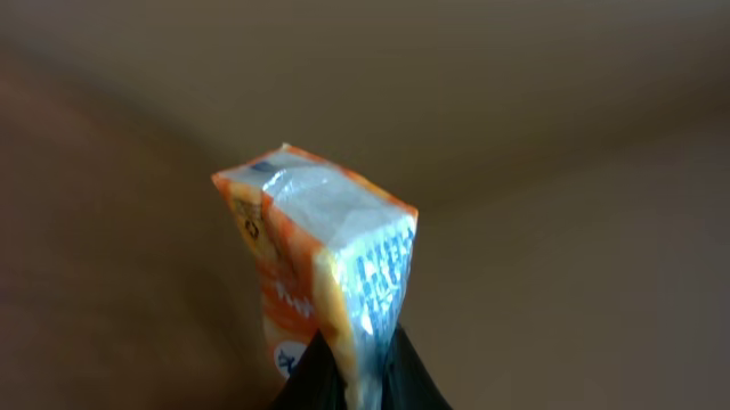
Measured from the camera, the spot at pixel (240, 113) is 261 mm away.
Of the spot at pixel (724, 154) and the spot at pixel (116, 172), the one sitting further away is the spot at pixel (724, 154).
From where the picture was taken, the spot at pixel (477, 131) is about 349 mm away.
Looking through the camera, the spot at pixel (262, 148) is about 296 mm away.
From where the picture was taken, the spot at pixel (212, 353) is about 232 mm away.
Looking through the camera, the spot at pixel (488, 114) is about 329 mm away.
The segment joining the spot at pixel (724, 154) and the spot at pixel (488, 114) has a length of 307 mm.
